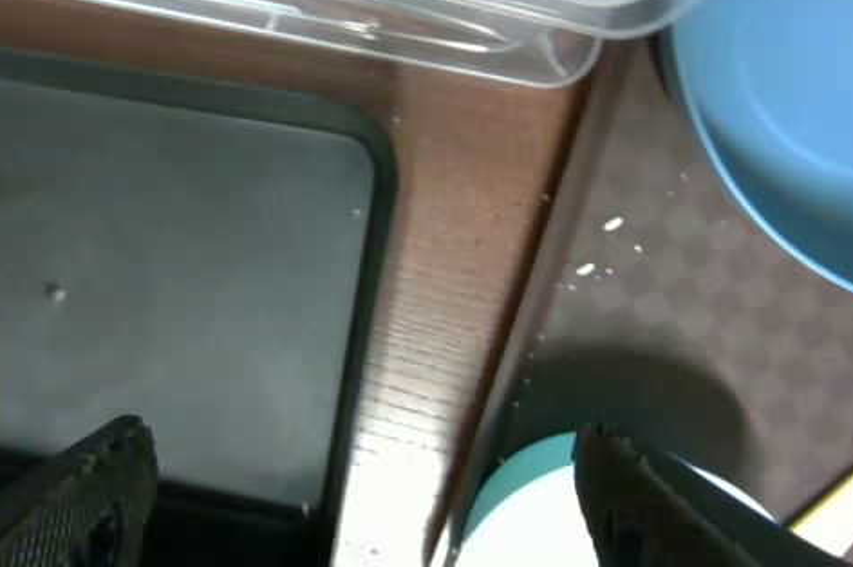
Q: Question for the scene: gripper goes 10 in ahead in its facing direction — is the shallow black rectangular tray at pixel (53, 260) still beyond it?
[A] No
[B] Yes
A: A
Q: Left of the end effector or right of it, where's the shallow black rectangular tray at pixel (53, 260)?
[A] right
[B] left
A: B
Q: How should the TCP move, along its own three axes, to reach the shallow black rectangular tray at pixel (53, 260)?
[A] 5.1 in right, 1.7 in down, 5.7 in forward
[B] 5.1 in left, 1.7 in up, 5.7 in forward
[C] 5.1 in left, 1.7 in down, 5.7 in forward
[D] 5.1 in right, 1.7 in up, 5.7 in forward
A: C
